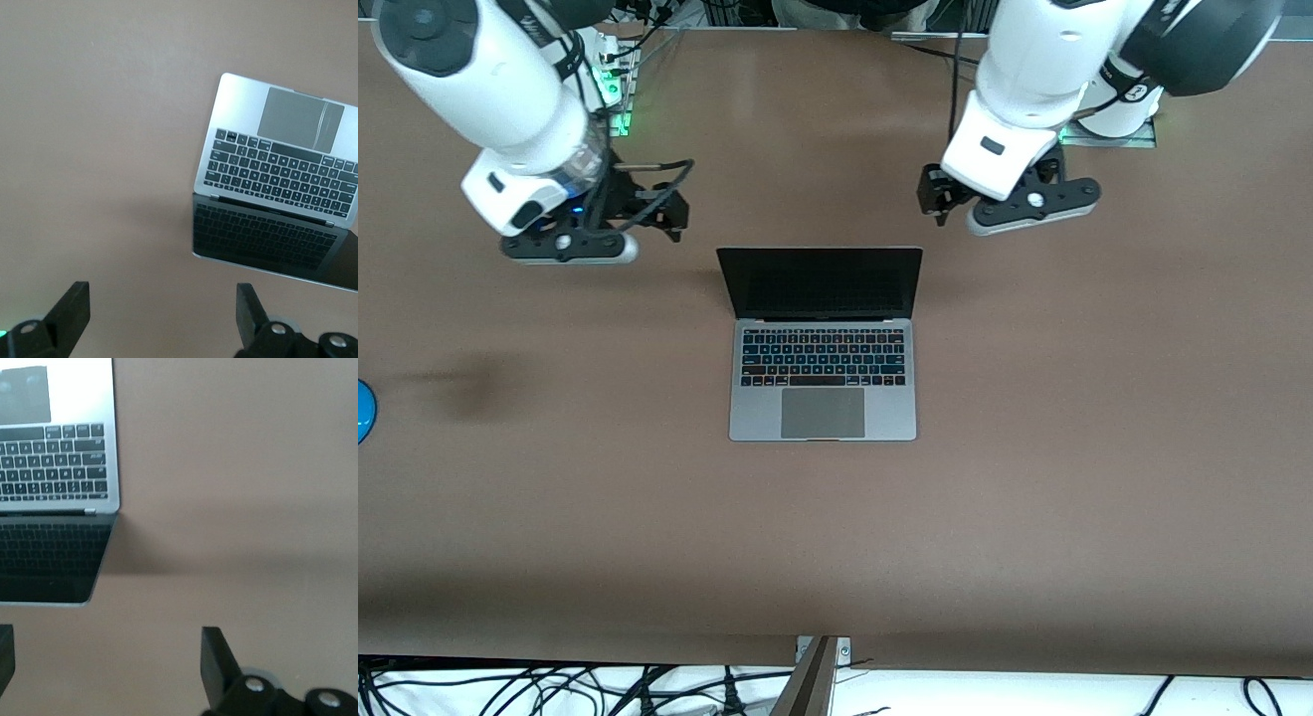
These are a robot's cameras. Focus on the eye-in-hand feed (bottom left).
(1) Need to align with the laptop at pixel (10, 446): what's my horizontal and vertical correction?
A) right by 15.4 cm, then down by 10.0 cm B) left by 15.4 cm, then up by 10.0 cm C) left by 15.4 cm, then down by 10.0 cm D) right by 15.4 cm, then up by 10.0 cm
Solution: B
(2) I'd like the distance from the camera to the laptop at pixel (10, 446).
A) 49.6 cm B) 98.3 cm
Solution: A
